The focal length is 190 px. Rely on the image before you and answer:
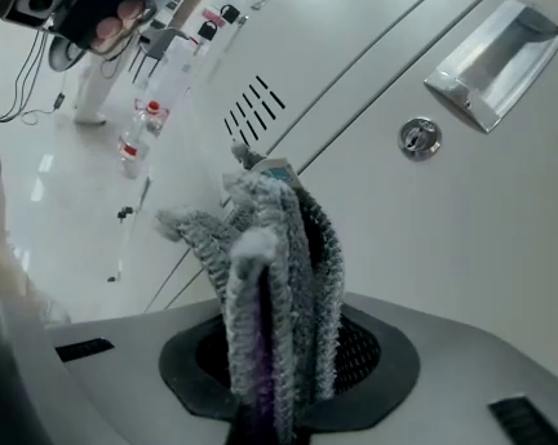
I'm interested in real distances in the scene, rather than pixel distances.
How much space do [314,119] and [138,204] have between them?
444mm

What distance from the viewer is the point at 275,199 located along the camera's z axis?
0.224 ft

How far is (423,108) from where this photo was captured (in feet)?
0.24

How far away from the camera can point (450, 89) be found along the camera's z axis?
62 millimetres

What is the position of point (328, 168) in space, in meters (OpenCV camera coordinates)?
(0.029, -0.031, 0.108)

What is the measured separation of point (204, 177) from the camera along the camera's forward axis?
19.9 centimetres

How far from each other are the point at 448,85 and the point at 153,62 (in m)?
3.10

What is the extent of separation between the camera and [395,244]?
84 mm

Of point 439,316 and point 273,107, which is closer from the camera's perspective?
point 439,316

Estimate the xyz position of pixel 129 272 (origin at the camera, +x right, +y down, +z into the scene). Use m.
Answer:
(-0.386, 0.141, 0.444)

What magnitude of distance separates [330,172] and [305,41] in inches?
4.77

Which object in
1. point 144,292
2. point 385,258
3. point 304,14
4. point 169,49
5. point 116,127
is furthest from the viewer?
point 116,127

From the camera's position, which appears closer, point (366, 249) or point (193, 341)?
point (193, 341)

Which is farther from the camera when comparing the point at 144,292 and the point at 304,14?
the point at 144,292

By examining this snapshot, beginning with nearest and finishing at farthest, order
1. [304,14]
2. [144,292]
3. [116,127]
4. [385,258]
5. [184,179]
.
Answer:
[385,258] < [304,14] < [184,179] < [144,292] < [116,127]

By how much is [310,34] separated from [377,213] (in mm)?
156

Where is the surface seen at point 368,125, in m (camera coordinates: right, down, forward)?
(0.049, -0.052, 0.092)

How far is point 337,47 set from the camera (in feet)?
0.33

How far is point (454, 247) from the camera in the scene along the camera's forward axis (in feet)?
0.22

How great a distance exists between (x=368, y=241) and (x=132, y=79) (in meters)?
2.94

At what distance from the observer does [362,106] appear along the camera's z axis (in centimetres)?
9.3

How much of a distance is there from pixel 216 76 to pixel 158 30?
2.46m

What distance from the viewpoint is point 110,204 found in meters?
1.09
